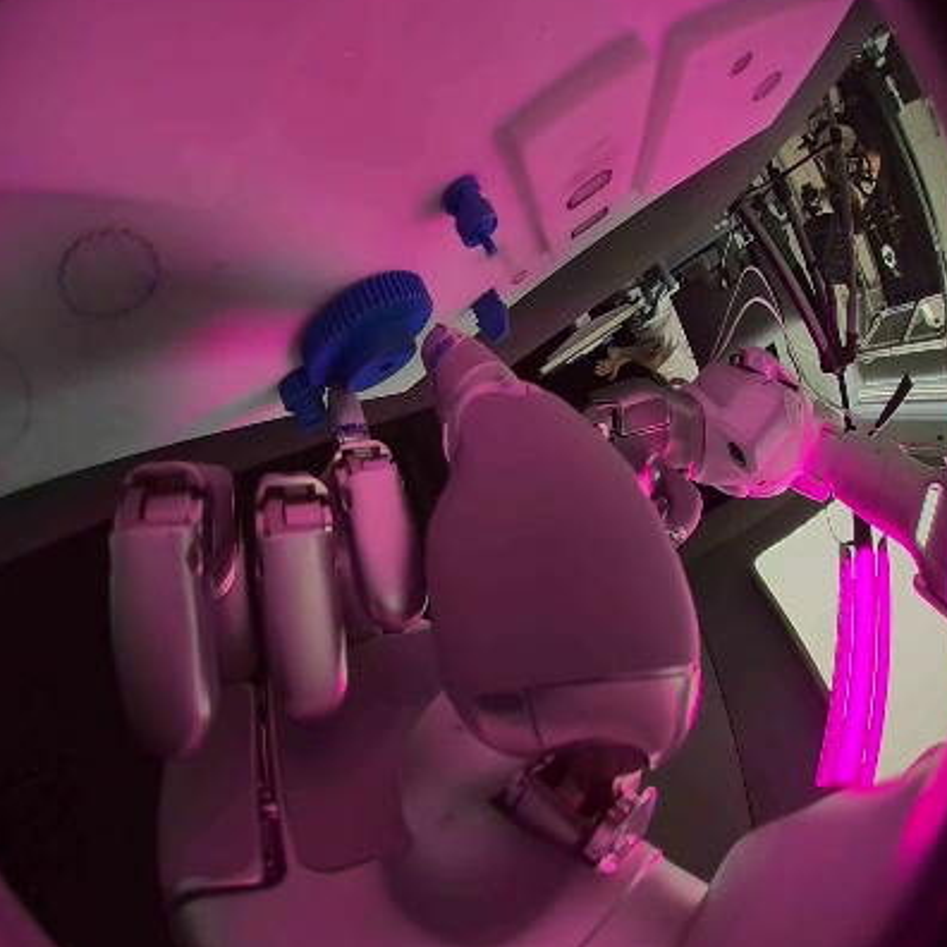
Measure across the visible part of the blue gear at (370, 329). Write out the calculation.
Physical size ≈ 5.9 cm
Endpoints: (314, 386), (419, 281)
Apparent size = √((419 - 314)² + (386 - 281)²) = 148 px
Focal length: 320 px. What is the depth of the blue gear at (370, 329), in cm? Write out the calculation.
Depth = focal length · physical size / apparent size = 320 · 5.9 / 148 = 12.8 cm
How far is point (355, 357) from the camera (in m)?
0.13
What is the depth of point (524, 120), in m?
0.08
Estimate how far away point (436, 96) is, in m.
0.06
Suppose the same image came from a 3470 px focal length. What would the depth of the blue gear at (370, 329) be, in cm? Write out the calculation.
Depth = focal length · physical size / apparent size = 3470 · 5.9 / 148 = 138.3 cm
